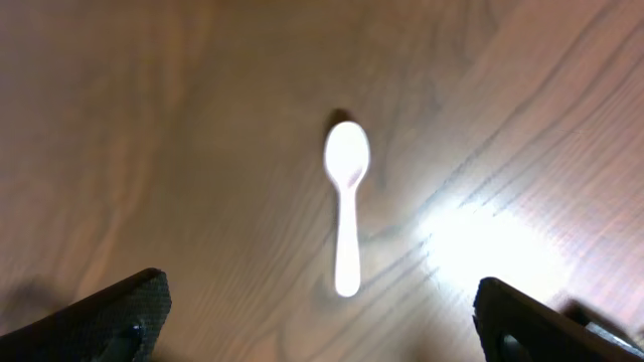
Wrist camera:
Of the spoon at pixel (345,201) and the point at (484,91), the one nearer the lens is the point at (484,91).
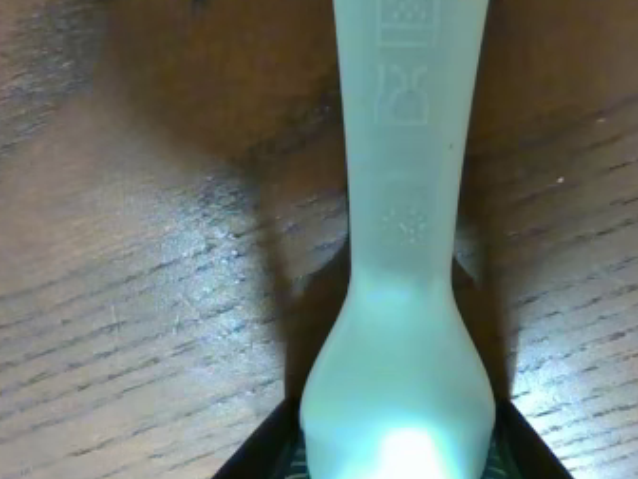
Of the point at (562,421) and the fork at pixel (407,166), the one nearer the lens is the fork at pixel (407,166).
